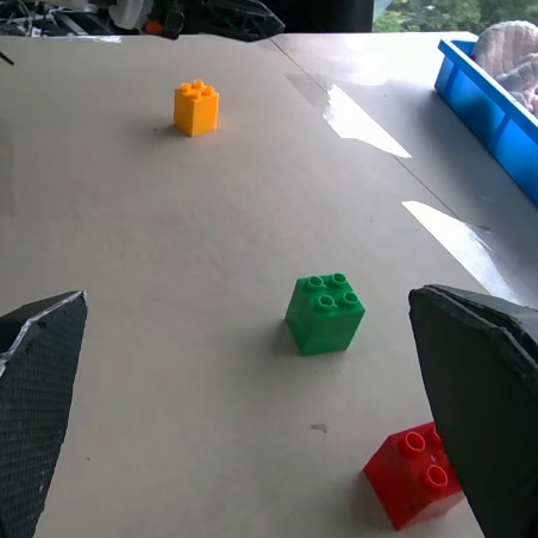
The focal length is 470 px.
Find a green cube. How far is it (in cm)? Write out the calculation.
Pixel: (323, 313)
Edges: (319, 275), (330, 351)
Span in the image = sqrt((330 - 319)**2 + (351 - 275)**2) = 77 px
Physical span ~ 4.4 cm
Depth = focal length * physical span / span in the image = 470 * 4.4 / 77 = 26.9 cm
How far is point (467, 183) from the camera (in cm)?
42.0
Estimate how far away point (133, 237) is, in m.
0.326
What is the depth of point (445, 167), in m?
0.437
